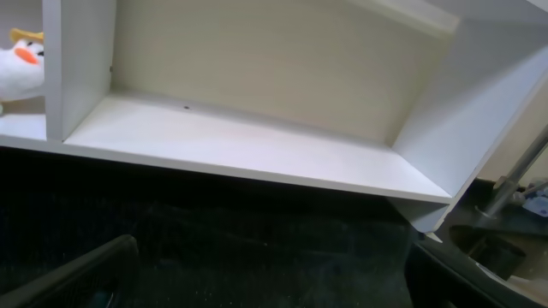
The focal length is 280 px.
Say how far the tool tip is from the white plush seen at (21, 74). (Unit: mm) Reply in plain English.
The gap is 300 mm.
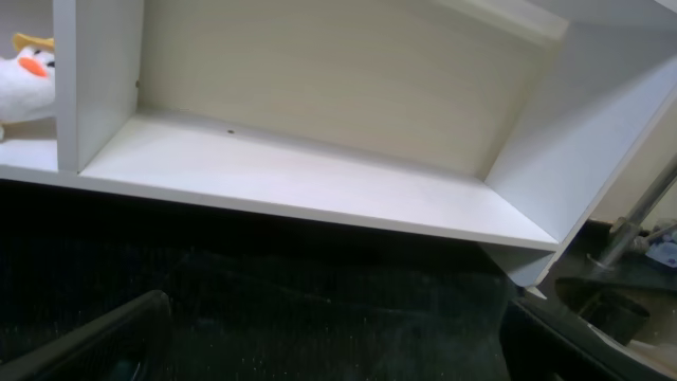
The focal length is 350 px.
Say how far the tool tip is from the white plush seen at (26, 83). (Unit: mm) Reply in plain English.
The gap is 302 mm.
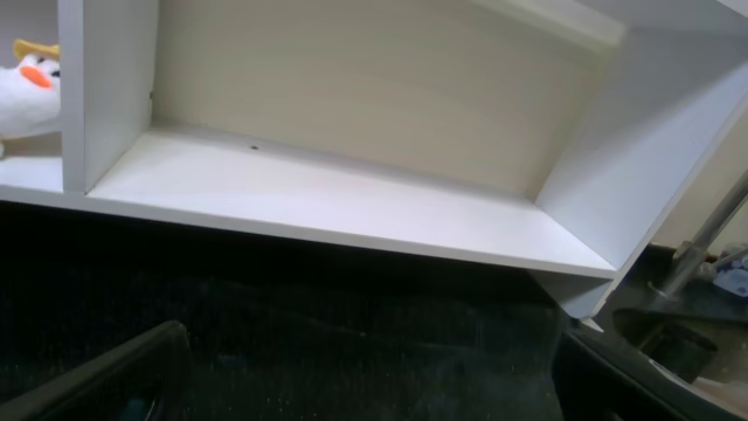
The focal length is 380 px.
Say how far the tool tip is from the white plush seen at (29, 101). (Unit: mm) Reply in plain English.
The gap is 301 mm.
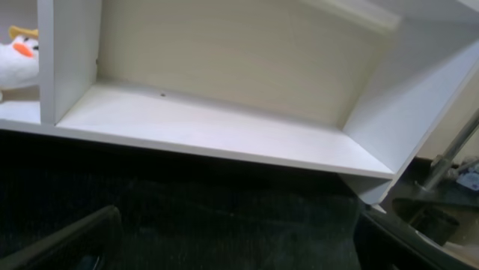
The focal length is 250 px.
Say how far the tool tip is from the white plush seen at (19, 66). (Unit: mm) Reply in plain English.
The gap is 301 mm.
